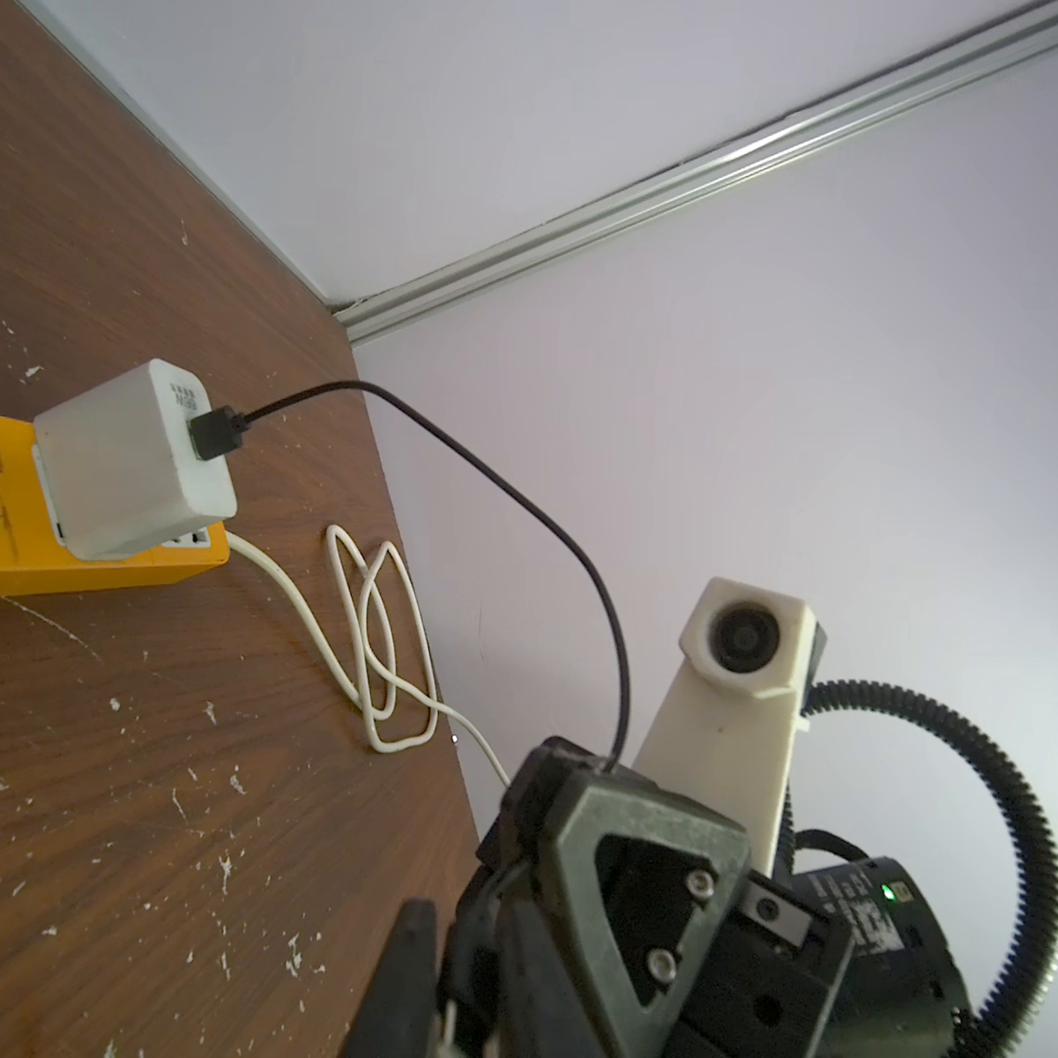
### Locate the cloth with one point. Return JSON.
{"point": null}

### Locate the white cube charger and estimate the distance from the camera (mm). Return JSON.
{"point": [134, 468], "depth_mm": 192}

